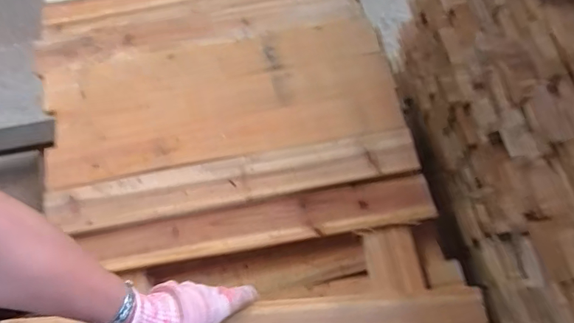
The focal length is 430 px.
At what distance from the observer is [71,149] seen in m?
0.622

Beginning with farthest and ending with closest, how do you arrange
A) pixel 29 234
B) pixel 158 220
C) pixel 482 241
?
pixel 482 241
pixel 158 220
pixel 29 234

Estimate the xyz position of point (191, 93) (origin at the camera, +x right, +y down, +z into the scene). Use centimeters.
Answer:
(-14.2, -10.1, 64.3)

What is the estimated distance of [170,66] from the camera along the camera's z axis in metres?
0.669

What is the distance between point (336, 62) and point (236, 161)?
214 millimetres

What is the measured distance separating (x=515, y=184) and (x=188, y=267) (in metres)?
0.469

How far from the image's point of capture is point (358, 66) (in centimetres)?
65.3

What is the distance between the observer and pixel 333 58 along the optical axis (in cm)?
65.7

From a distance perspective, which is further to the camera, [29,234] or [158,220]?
[158,220]

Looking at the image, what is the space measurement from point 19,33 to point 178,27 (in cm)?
112.0

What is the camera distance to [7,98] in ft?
4.254

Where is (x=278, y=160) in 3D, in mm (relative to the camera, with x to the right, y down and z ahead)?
(-12, -2, 603)

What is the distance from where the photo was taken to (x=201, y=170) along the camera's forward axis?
1.980ft

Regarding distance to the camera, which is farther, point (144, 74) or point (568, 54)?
point (144, 74)

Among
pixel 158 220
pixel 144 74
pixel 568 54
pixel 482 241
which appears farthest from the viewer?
pixel 482 241

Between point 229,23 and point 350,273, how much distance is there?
42.7cm

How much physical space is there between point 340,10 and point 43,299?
1.853 feet

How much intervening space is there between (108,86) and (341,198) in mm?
393

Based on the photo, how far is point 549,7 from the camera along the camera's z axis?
1.583 ft

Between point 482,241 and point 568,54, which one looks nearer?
point 568,54

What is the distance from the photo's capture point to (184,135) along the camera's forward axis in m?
0.626

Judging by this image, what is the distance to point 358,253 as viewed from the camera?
617 millimetres

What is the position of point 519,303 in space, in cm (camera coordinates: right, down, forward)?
(35.0, 21.4, 65.2)
